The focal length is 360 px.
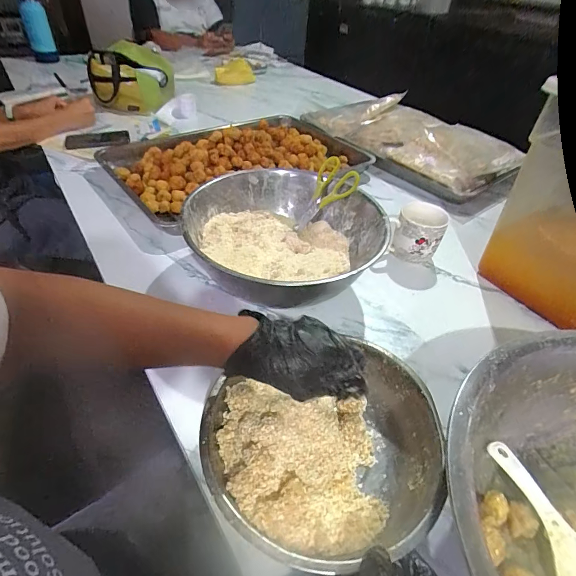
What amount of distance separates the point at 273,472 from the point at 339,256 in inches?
15.21

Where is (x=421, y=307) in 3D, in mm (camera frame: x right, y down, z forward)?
(224, 33, 608)

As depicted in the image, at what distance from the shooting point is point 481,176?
0.880 meters

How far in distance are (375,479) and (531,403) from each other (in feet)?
0.697

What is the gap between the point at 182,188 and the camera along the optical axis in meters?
0.802

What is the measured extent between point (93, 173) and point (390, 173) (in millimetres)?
744

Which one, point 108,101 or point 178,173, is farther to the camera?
point 108,101

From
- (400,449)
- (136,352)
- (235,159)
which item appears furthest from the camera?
(235,159)

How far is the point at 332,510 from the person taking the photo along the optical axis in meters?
0.337

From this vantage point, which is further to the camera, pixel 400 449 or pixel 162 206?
pixel 162 206

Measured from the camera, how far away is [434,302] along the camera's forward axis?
0.620 m

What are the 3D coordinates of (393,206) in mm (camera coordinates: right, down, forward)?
(258, -200, 887)

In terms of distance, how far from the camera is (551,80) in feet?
1.574

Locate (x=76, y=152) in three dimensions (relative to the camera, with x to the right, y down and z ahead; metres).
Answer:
(-0.537, -0.343, 0.918)

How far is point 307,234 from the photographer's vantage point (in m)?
0.684

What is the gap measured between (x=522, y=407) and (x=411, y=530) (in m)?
0.225

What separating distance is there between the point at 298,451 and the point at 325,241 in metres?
0.394

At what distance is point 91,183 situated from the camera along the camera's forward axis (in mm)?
844

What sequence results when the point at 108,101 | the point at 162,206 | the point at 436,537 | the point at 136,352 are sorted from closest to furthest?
the point at 136,352, the point at 436,537, the point at 162,206, the point at 108,101

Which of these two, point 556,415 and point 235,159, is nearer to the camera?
point 556,415

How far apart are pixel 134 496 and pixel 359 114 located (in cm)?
108.8

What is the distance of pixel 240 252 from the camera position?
0.592m

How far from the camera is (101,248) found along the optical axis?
0.700 metres
